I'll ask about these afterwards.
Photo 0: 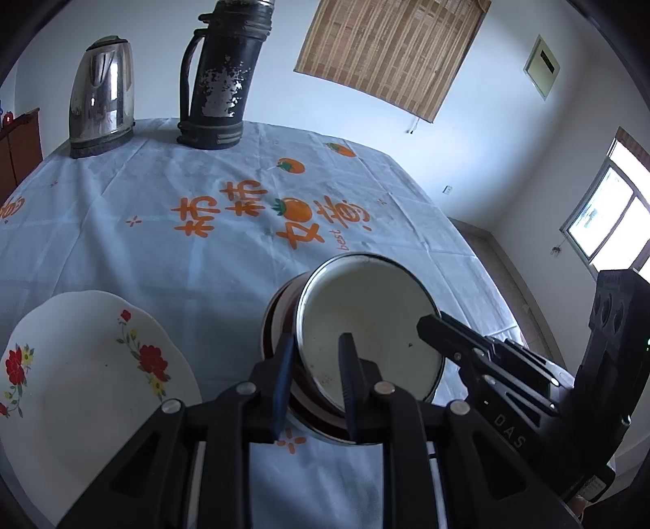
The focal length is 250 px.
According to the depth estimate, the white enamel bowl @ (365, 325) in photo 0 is seven inches from the camera.
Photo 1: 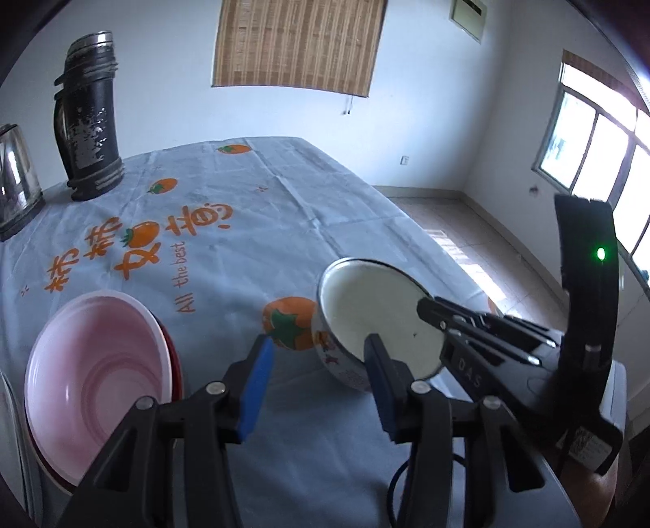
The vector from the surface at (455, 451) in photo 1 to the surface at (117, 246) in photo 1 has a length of sixteen inches.
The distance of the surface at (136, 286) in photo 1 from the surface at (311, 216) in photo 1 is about nine inches.
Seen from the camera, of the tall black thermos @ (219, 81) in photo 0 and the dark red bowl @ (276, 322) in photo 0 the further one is the tall black thermos.
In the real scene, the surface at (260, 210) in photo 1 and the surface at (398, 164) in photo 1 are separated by ninety inches, point to point.
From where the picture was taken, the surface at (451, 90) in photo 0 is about fifty-five inches away.
